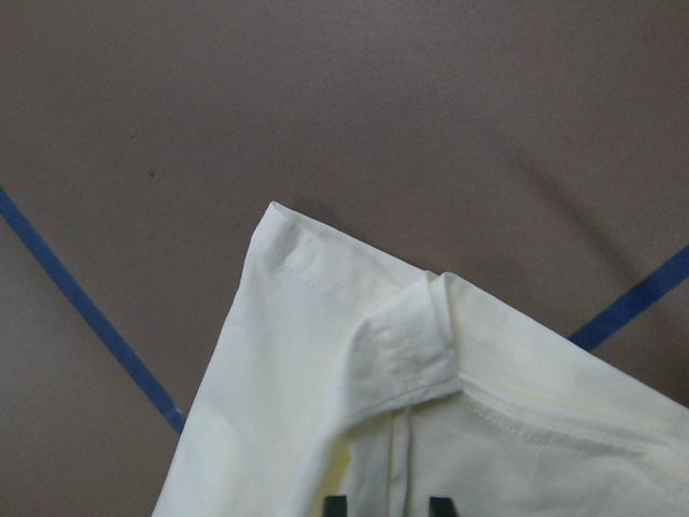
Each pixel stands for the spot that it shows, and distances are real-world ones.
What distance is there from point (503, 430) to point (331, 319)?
0.080 metres

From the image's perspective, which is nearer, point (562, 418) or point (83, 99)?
point (562, 418)

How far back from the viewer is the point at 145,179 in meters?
0.244

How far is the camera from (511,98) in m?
0.206

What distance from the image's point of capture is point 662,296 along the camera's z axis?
197mm

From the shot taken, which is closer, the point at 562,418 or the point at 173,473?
the point at 562,418

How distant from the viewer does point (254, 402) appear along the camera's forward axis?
217 millimetres

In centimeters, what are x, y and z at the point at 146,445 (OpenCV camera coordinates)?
(-10.1, 9.5, 25.2)

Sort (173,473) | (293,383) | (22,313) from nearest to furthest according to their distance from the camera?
(293,383)
(173,473)
(22,313)

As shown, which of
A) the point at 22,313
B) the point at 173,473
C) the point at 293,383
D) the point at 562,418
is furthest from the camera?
the point at 22,313

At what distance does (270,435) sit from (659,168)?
19.2cm

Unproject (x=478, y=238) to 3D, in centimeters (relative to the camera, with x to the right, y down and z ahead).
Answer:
(5.6, -0.8, 21.2)

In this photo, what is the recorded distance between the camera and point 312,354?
0.210 meters

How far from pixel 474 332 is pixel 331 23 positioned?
147mm

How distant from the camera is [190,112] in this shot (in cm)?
23.7

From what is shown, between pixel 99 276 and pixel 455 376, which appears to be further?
pixel 99 276

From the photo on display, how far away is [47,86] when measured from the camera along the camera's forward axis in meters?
0.252

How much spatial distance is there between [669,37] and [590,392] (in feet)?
0.462

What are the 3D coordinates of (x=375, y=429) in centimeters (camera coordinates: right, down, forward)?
(1.2, 6.9, 19.8)

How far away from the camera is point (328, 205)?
0.739 ft

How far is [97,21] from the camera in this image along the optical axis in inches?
9.61

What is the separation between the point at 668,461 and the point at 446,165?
14.0cm
